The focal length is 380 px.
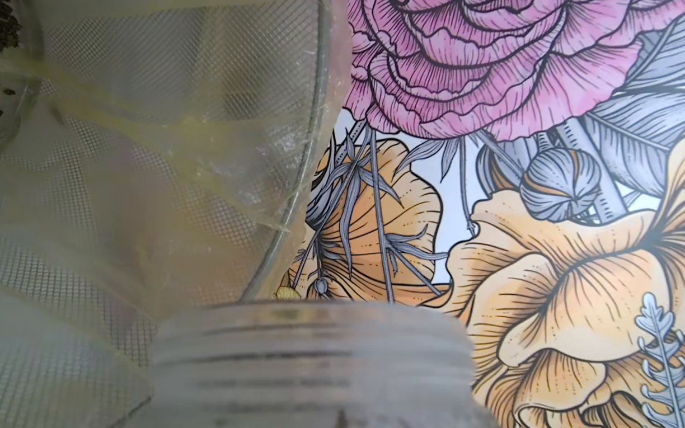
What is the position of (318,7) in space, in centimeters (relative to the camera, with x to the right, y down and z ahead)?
(-1.4, -10.7, 21.2)

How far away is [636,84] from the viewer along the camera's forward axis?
0.878 ft

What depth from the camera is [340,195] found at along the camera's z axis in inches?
14.00

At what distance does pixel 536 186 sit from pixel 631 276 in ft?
0.29

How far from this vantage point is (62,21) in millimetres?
291

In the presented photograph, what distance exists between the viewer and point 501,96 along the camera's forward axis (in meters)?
0.30

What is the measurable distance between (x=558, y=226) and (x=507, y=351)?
107mm

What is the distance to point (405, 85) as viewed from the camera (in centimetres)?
31.9

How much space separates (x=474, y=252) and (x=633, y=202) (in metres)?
0.11

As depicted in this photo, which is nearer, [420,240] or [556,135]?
[556,135]

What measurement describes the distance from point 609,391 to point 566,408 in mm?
34

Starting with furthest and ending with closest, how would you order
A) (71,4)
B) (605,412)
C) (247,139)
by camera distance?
(605,412), (71,4), (247,139)

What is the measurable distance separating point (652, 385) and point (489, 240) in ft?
0.49

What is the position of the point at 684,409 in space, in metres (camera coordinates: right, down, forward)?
(0.248, 0.133, 0.289)

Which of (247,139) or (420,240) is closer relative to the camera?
(247,139)

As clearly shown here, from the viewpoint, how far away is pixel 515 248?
31.2cm

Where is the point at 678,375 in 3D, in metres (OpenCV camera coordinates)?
(0.242, 0.109, 0.288)

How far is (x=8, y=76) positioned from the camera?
0.985 ft

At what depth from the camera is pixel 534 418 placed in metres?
0.33

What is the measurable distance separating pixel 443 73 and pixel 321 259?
189 mm

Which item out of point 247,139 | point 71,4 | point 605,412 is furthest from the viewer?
point 605,412

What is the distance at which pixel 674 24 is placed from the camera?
25.6 cm

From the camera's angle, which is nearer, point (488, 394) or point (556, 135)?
point (556, 135)
